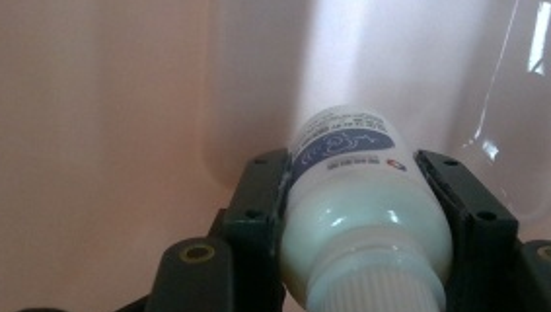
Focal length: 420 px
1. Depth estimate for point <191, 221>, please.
18.0 cm.
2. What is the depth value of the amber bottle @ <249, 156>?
No amber bottle visible.
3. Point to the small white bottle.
<363, 227>
